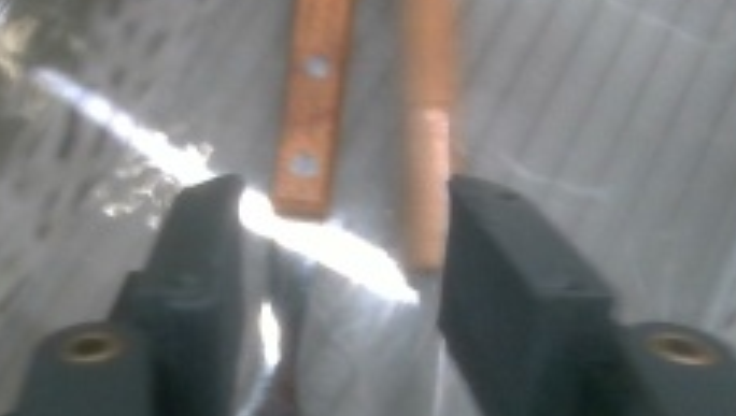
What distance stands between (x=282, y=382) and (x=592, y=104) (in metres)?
0.110

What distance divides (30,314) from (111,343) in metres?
0.111

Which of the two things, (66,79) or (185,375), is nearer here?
(185,375)

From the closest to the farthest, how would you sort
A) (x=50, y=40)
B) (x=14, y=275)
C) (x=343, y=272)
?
(x=50, y=40) → (x=14, y=275) → (x=343, y=272)

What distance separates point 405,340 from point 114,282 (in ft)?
0.238

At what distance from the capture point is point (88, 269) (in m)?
0.168

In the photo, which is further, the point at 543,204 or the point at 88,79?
the point at 543,204

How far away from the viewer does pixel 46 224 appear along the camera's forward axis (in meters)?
0.157

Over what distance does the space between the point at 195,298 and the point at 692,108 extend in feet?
0.558

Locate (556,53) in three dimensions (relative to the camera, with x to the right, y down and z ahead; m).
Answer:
(0.051, -0.043, 0.200)

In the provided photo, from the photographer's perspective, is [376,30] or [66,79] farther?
[376,30]

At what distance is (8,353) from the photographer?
0.159 meters

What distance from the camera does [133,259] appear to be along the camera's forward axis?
0.559ft

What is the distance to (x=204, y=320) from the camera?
0.235 feet

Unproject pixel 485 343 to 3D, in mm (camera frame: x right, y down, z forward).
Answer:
(14, 16, 87)

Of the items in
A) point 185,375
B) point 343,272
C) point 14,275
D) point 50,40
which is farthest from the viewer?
point 343,272

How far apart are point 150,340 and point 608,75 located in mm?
164

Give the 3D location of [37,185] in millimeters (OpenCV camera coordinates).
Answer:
(-71, -5, 143)

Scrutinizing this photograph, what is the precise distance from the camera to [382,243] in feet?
0.587

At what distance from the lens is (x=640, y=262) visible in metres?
0.187

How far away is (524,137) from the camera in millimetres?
192

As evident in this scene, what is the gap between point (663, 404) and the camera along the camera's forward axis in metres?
0.063

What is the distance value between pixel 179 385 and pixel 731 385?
0.171 ft
